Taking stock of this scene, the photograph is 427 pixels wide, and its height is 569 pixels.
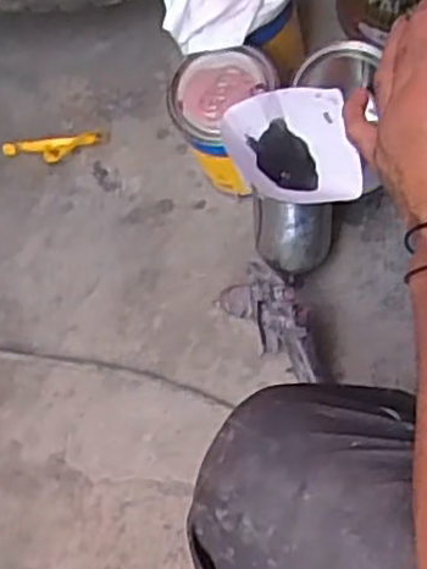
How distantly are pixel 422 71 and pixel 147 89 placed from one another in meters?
0.543

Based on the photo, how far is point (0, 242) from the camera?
3.046 ft

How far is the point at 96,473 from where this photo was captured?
815 mm

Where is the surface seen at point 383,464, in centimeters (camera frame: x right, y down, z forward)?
(9.5, 10.0, 43.7)

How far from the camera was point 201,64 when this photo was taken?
30.35 inches

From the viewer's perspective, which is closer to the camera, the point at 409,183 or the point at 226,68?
the point at 409,183

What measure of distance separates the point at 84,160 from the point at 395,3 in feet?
1.248

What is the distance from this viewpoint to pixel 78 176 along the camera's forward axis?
93.2 centimetres

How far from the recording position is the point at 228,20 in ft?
2.464

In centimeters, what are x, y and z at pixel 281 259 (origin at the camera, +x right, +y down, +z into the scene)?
(6.6, -2.4, 77.3)

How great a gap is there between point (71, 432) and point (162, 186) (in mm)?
282

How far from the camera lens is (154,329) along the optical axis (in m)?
0.854

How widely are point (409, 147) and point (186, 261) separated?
17.30 inches

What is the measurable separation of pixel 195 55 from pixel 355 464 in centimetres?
46.9

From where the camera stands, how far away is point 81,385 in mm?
853

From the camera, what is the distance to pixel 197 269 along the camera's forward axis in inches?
33.90

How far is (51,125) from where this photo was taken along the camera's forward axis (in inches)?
37.97

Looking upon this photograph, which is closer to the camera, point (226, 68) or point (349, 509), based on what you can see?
point (349, 509)

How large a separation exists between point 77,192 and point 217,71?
241mm

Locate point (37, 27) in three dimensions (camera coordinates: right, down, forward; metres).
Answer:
(-0.192, -0.284, 0.941)
